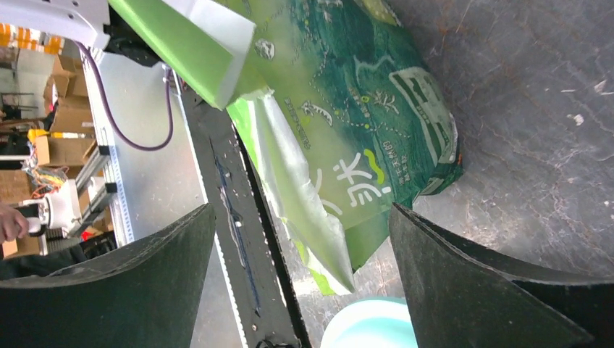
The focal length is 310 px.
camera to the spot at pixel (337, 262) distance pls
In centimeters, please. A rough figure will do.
Roughly 16 cm
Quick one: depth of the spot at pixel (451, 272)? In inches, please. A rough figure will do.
Roughly 3 in
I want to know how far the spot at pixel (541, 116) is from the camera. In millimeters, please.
Roughly 248 mm
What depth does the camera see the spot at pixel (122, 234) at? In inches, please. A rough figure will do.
Roughly 31 in
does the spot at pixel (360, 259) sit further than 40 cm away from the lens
No
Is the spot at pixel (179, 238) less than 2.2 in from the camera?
No
